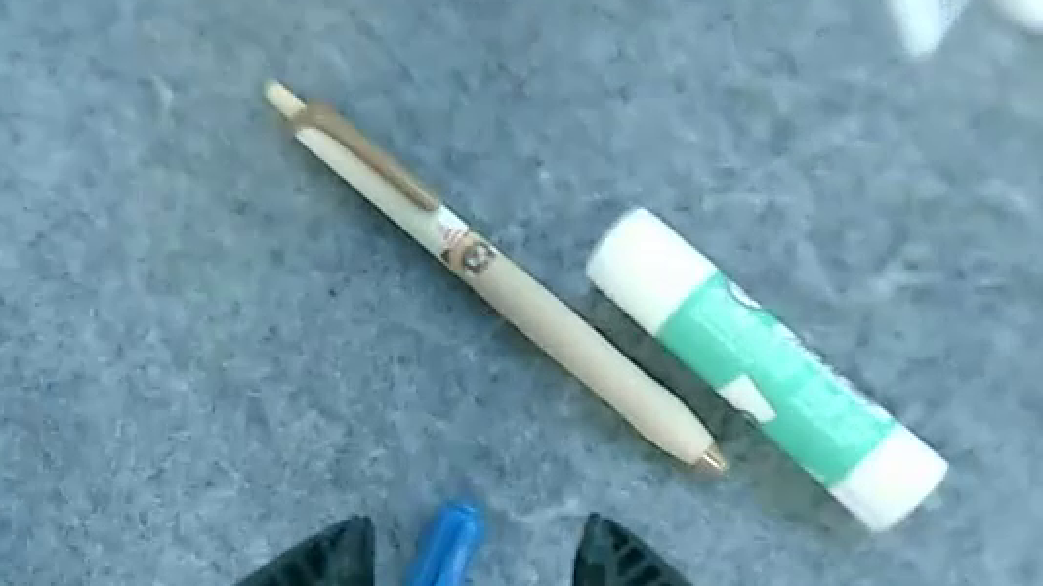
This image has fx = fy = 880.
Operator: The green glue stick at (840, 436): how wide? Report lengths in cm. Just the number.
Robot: 1.8
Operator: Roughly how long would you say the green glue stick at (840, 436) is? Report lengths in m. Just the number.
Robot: 0.081
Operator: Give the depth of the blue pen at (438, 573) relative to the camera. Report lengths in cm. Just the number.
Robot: 19.1
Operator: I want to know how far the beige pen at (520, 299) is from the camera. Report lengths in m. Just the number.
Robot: 0.199
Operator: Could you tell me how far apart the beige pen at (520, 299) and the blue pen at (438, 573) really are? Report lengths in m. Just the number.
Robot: 0.063
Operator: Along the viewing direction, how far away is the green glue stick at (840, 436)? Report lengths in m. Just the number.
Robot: 0.172
